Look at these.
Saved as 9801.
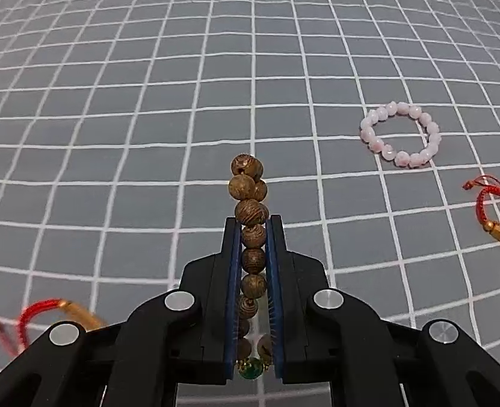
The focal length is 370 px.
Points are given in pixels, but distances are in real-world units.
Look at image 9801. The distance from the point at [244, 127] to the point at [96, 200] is 12.7 cm.
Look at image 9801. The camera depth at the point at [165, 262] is 22.8 cm.
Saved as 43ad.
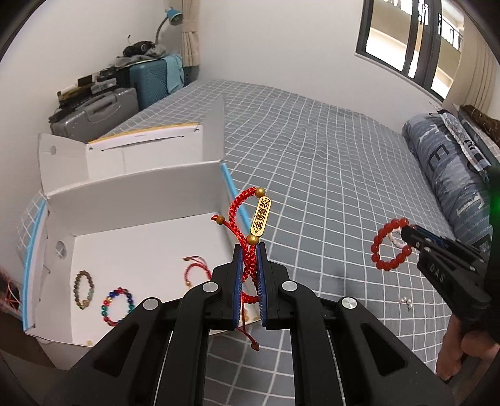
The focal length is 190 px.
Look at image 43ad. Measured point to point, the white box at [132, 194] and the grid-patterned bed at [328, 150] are 65.8 cm apart.
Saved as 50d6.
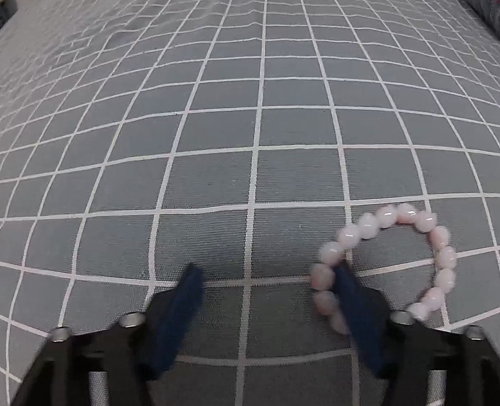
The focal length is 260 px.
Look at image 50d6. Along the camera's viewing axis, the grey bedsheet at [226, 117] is 16.1 cm out.
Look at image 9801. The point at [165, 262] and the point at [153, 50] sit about 22.3 cm from each other.
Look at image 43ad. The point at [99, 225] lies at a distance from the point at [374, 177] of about 81.5 cm.
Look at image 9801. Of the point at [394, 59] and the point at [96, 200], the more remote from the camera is the point at [394, 59].
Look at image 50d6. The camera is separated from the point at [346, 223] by 11.9 cm.
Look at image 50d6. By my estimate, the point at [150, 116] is 16.8 cm from the camera.
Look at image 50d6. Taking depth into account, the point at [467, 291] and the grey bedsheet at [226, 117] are 17.2 cm apart.
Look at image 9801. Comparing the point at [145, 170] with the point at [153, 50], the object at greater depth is the point at [153, 50].
